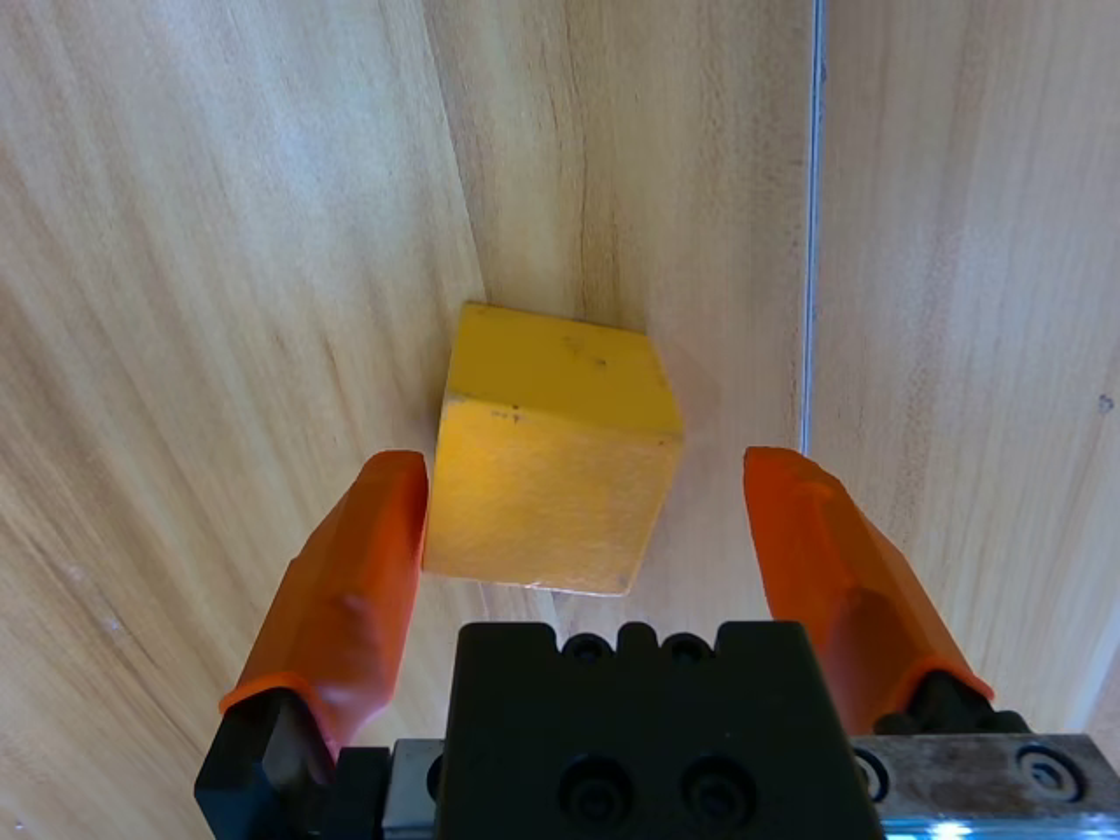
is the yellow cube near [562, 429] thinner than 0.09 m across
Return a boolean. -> true
